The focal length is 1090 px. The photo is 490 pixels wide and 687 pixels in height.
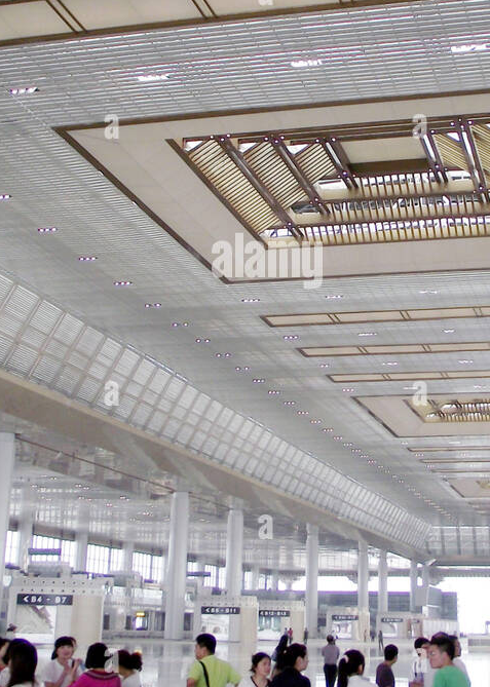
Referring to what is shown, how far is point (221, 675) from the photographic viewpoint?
10250mm

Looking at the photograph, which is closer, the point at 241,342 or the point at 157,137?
the point at 157,137

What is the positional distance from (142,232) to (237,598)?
24975mm

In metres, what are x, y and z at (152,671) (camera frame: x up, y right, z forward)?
(-10.32, -2.91, 34.94)

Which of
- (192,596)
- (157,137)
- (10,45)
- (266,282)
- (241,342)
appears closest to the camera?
(10,45)

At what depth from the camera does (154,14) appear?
46.7 ft

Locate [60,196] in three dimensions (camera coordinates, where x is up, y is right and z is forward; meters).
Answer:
(2.80, -3.51, 20.83)

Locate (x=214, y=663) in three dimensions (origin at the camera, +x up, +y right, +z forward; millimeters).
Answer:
(-2968, -283, 10263)

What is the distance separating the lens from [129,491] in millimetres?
47335

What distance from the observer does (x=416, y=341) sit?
31.1 meters

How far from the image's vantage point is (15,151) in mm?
18832

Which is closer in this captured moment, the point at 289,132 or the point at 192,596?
the point at 289,132

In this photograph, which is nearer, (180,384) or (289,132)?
(289,132)

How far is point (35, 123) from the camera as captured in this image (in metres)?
17.8

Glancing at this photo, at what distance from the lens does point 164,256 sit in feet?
79.3

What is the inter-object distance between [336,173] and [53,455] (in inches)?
747

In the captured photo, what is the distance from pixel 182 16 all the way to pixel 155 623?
46324 millimetres

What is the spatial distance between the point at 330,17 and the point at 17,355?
1604cm

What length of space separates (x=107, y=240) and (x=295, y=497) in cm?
3076

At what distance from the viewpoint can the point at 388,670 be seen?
44.2 ft

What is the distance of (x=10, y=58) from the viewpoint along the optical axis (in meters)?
15.6

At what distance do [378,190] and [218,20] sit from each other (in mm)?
8620

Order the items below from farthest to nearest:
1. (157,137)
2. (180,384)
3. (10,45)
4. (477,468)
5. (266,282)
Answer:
(477,468) → (180,384) → (266,282) → (157,137) → (10,45)
